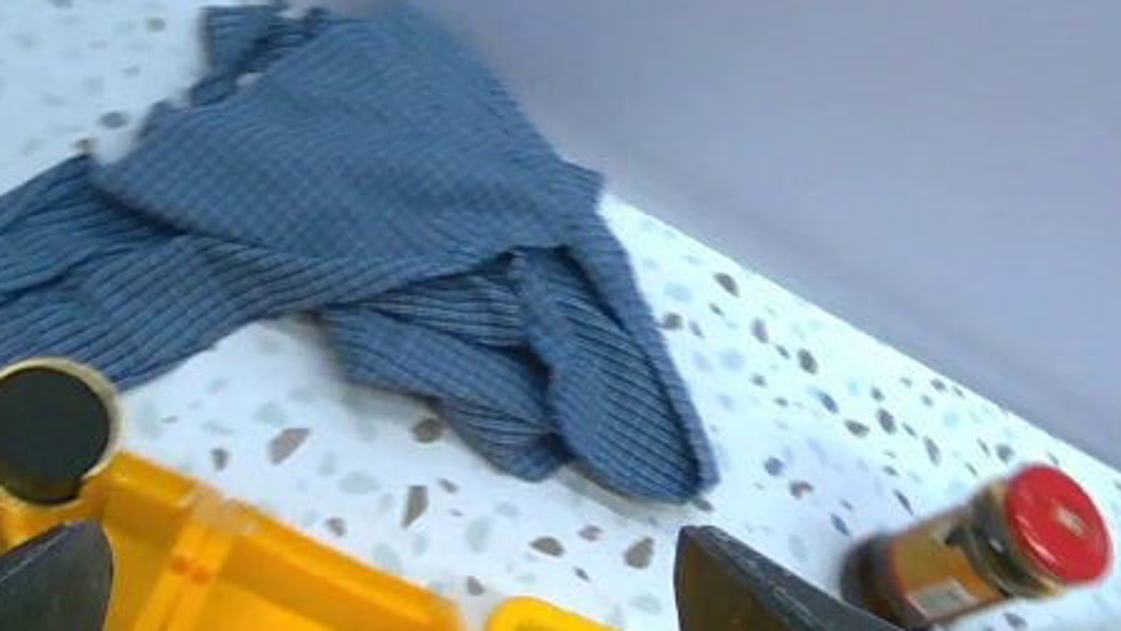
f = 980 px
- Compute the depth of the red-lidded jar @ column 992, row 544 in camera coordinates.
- Around 50.1 cm.
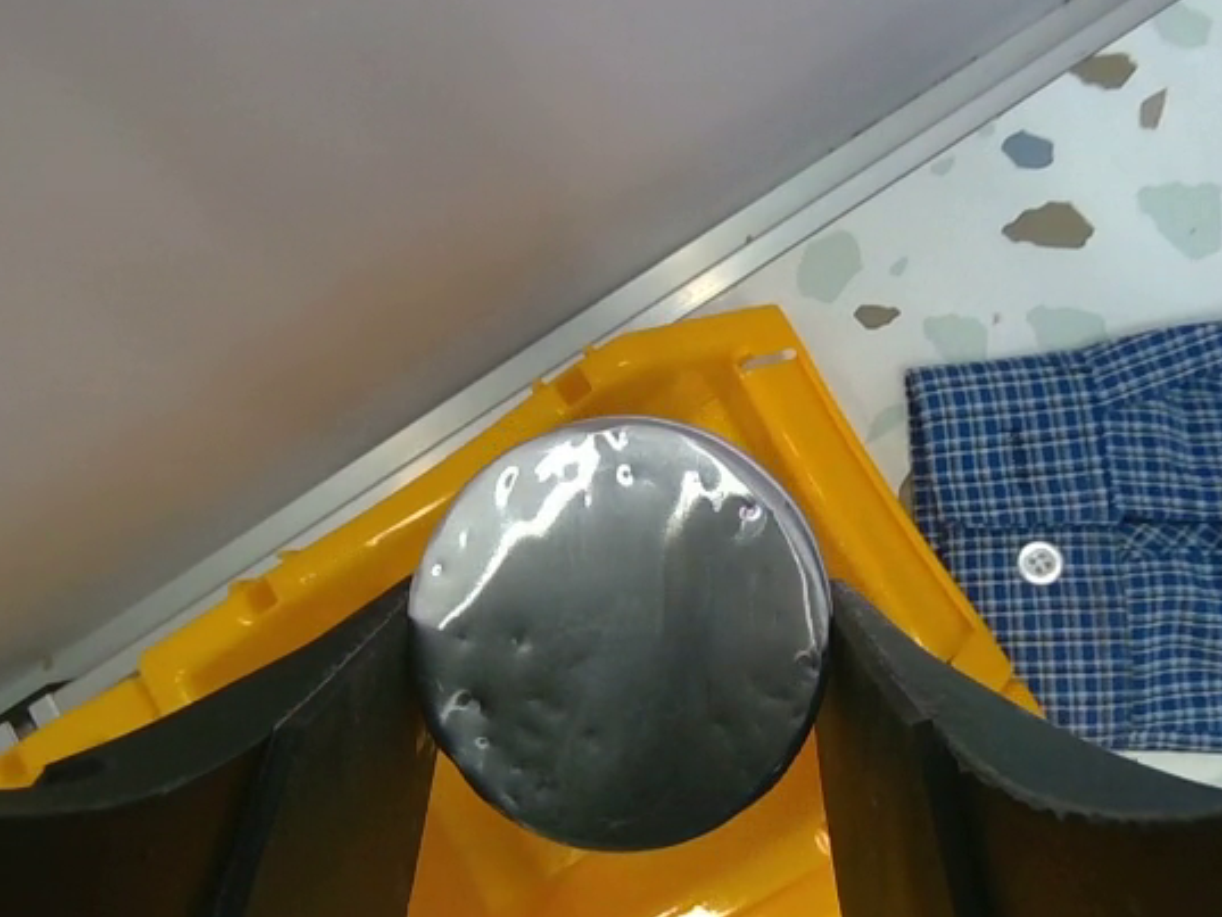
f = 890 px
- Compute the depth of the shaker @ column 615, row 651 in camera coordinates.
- Around 11.5 cm.
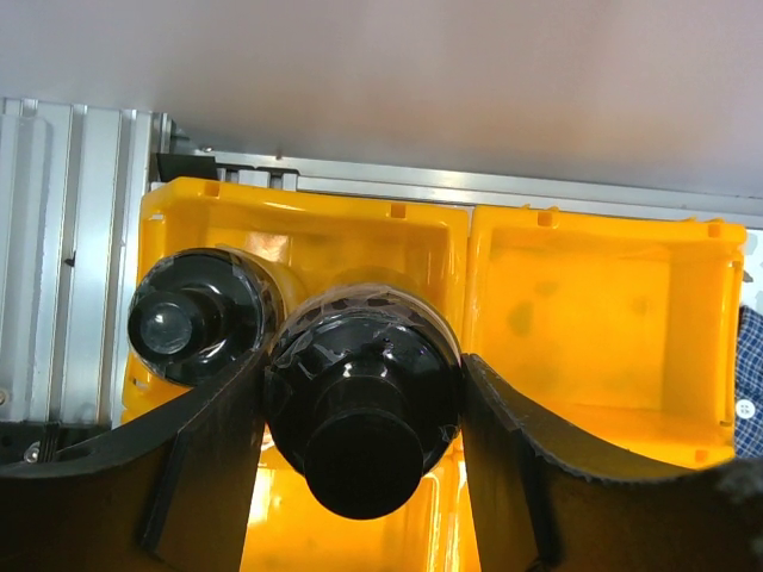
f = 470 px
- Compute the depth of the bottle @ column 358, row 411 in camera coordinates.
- Around 9.8 cm.
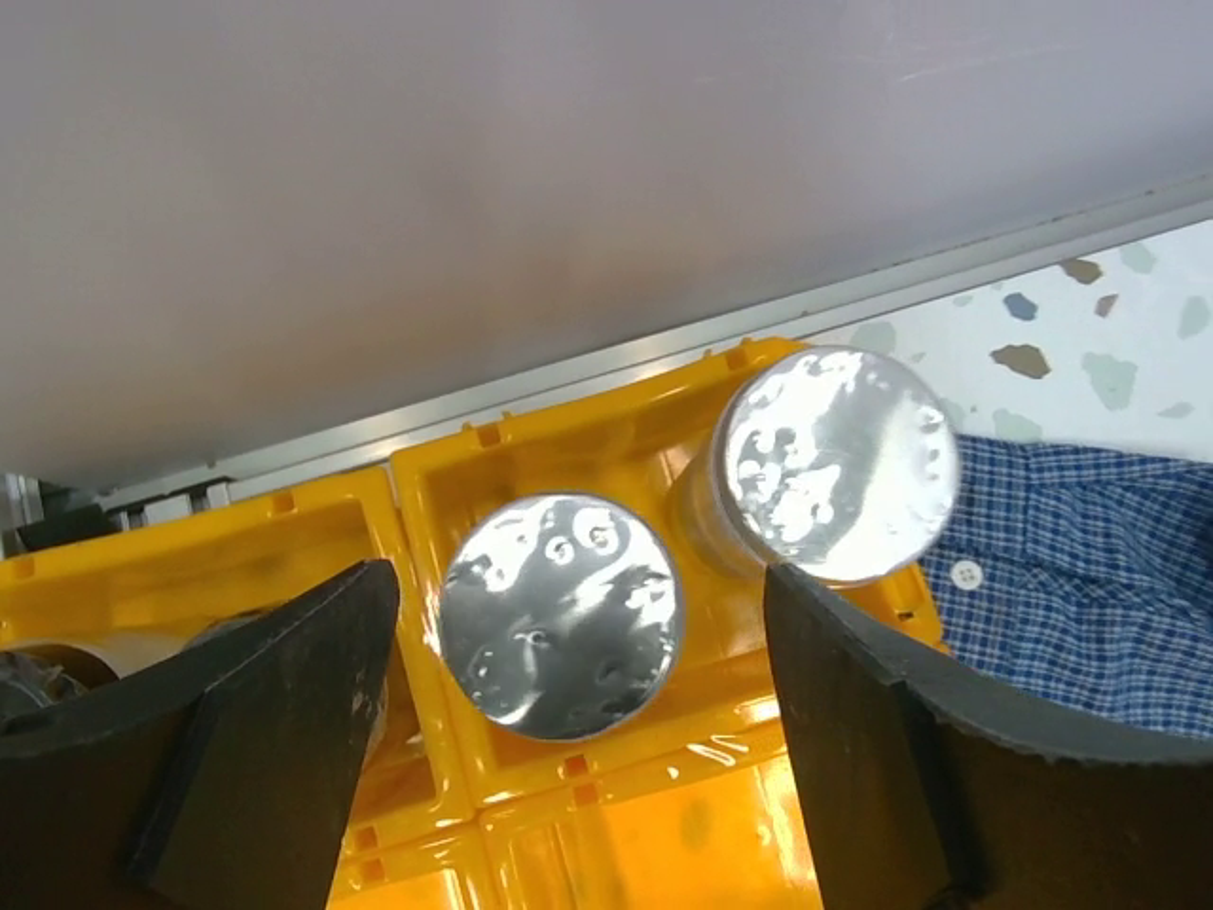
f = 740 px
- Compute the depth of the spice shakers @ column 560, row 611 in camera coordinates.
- Around 16.8 cm.
